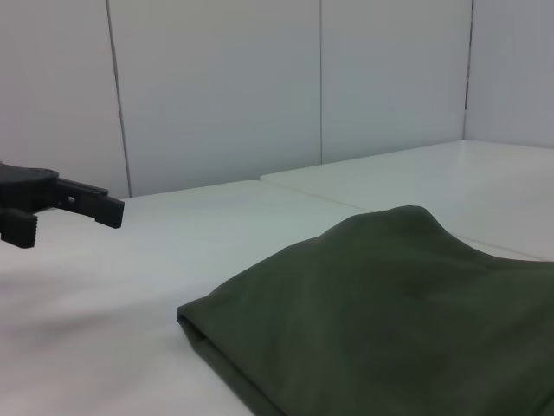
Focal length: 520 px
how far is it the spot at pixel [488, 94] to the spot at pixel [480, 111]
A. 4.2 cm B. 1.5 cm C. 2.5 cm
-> A. 4.2 cm
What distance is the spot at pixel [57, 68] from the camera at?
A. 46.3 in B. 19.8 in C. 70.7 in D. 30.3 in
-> D. 30.3 in
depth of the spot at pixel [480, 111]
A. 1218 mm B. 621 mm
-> A. 1218 mm
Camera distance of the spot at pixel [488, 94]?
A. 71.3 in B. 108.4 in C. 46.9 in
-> C. 46.9 in
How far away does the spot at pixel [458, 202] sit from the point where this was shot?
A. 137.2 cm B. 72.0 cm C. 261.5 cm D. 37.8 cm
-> B. 72.0 cm
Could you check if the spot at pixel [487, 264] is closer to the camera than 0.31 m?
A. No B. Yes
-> A. No
